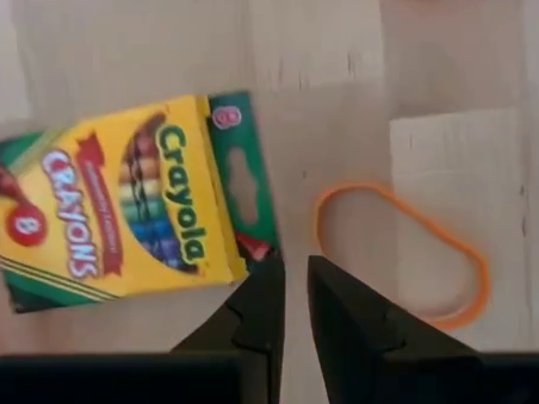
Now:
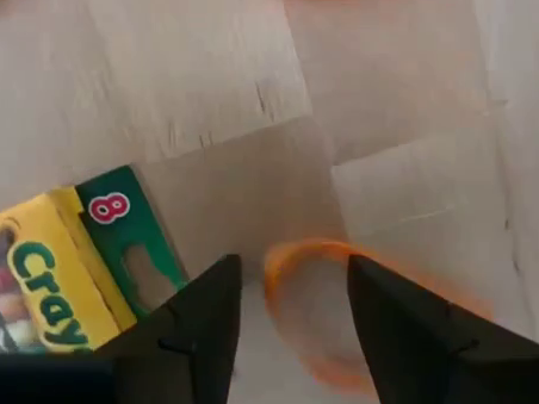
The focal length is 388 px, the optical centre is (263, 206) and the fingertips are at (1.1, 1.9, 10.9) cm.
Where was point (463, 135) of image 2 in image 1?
[498, 113]
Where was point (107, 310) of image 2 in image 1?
[211, 186]
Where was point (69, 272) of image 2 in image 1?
[192, 152]
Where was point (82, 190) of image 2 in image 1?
[212, 100]
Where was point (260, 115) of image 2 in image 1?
[346, 71]
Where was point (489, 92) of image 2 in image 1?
[526, 83]
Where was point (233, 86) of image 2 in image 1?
[331, 48]
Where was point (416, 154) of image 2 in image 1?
[458, 122]
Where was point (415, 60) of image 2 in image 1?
[472, 50]
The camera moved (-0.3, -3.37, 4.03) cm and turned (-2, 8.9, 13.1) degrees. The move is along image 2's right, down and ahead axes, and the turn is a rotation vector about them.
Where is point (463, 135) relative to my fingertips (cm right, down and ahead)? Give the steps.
In image 1: (498, 113)
Lens distortion: small
Without the rotation = (498, 113) rotated by (2, -8.9, -13.1) degrees = (398, 65)
Parallax in y = 65 - 135 = -70 px
Pixels from centre = 65 - 206 = -141 px
Depth = (focal length × move down - pixels from centre × move ahead) / parallax = (388 × (-3.37) - (-141) × 4.03) / (-70) = (-1307.56 - (-568.23)) / (-70) = -739.33 / (-70) = 10.6 cm
Right of the camera = (x - centre x) × depth / focal length = (463 - 263) × 10.6 / 388 = 5.5 cm
Down from the camera = (y - centre y) × depth / focal length = (135 - 206) × 10.6 / 388 = -1.9 cm
From the fingertips = (right, down, depth) - fingertips = (5.5, -1.9, 10.6) - (1.1, 1.9, 10.9) = (4.4, -3.8, -0.3) cm
Is that point where the fingertips would close? no
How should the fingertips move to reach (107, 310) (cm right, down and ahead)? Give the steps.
In image 1: (211, 186)
Lens distortion: small
Without the rotation = (211, 186) rotated by (2, -8.9, -13.1) degrees = (143, 191)
Parallax in y = 191 - 310 = -119 px
Pixels from centre = 191 - 206 = -15 px
Depth = (focal length × move down - pixels from centre × move ahead) / parallax = (388 × (-3.37) - (-15) × 4.03) / (-119) = (-1307.56 - (-60.45)) / (-119) = -1247.11 / (-119) = 10.5 cm
Right of the camera = (x - centre x) × depth / focal length = (107 - 263) × 10.5 / 388 = -4.2 cm
Down from the camera = (y - centre y) × depth / focal length = (310 - 206) × 10.5 / 388 = 2.8 cm
From the fingertips = (right, down, depth) - fingertips = (-4.2, 2.8, 10.5) - (1.1, 1.9, 10.9) = (-5.3, 0.9, -0.4) cm
Is that point where the fingertips would close? no
